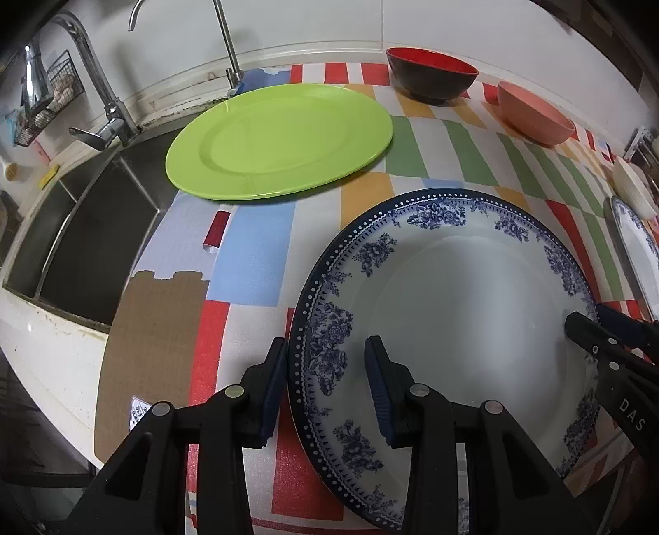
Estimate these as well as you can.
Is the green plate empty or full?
Empty
What's the camera depth reading for the surface at (540, 341)?
10.5cm
How far into the scene is the surface at (148, 196), counting from the camera?
41.7cm
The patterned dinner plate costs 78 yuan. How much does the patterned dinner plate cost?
The patterned dinner plate costs 78 yuan.
Guess how far the surface at (281, 443) is from the lens.
9.9cm
Answer this for the image: the green plate @ (280, 140) closer to the camera than the surface at (240, 79)? Answer yes or no.
yes
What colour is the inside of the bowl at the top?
The inside of the bowl is red.
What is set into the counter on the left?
A metal sink
